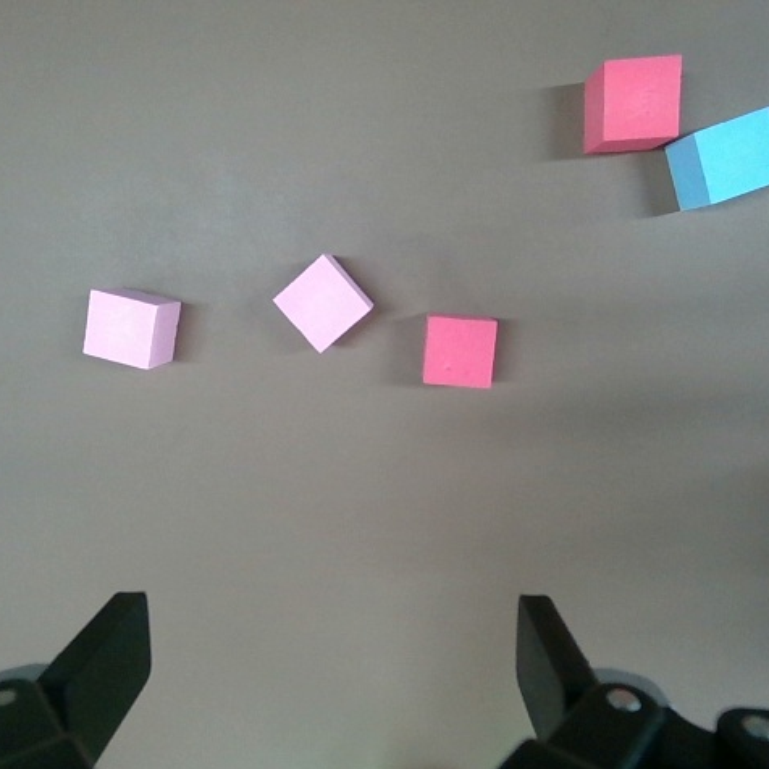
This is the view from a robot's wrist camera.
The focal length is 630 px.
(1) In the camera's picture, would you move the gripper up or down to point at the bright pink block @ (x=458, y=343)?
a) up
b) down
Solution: a
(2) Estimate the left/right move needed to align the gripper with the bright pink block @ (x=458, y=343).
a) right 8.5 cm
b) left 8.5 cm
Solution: a
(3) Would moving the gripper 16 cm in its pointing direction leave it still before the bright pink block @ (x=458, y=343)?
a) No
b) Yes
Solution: b
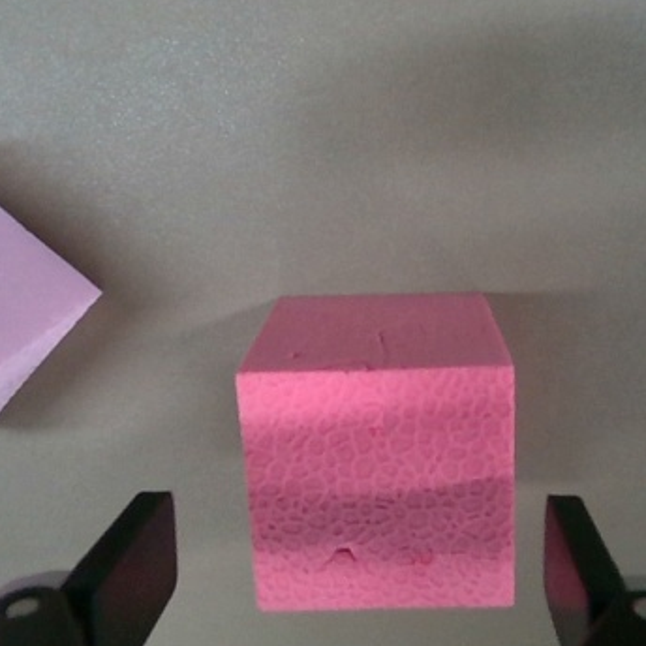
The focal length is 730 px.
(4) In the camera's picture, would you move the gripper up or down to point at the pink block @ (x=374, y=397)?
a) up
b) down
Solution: a
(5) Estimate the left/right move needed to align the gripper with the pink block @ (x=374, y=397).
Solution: Right 0.4 cm.
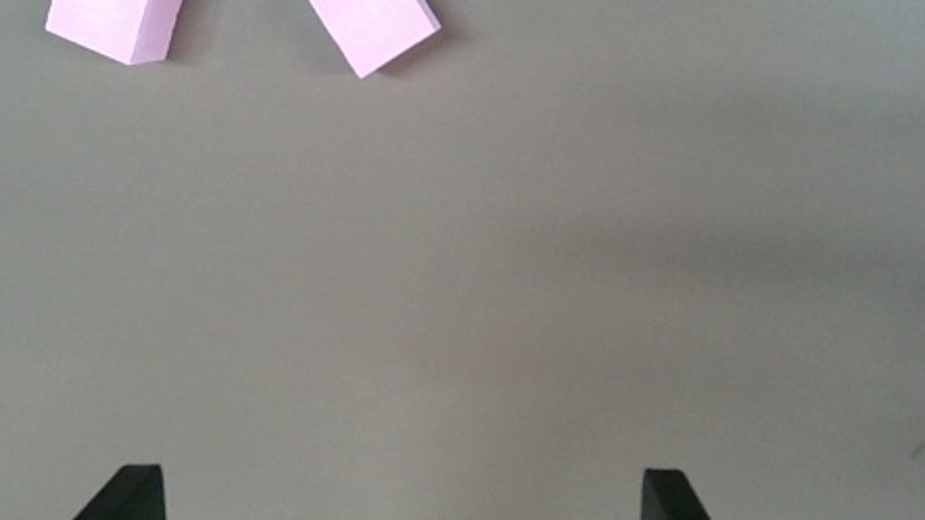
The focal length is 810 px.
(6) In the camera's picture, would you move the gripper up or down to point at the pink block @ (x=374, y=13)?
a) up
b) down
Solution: a
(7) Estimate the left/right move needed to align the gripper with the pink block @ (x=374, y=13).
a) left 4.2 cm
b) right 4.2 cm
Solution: a
